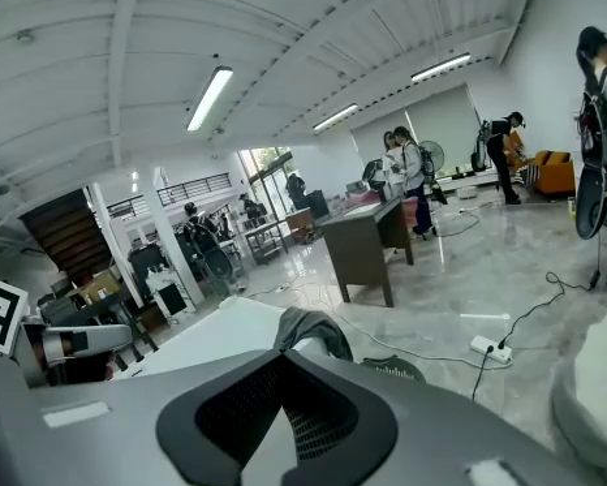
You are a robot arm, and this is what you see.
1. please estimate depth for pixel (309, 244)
Looks like 170.2 inches.
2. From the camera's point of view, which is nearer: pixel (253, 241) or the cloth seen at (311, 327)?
I'd say the cloth seen at (311, 327).
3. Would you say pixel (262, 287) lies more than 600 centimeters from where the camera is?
No.
